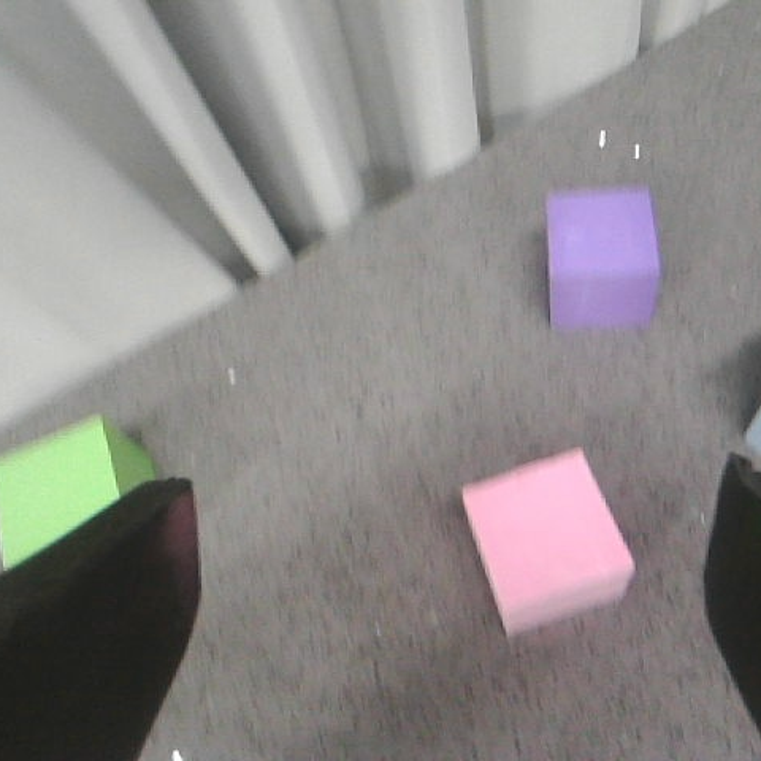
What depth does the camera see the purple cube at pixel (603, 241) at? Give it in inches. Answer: 17.0 in
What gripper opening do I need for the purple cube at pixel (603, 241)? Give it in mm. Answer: 59 mm
